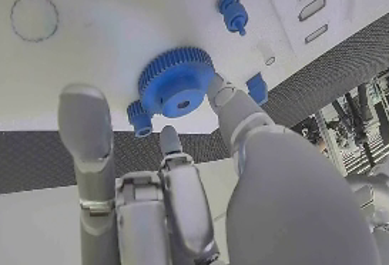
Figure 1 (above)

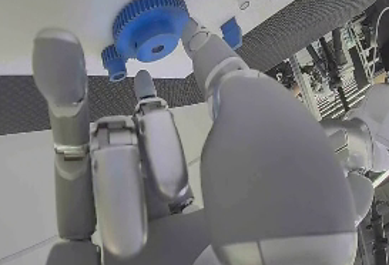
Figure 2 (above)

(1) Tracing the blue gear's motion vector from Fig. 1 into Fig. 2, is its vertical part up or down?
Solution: up
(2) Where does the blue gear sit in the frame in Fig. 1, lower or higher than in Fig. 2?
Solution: lower
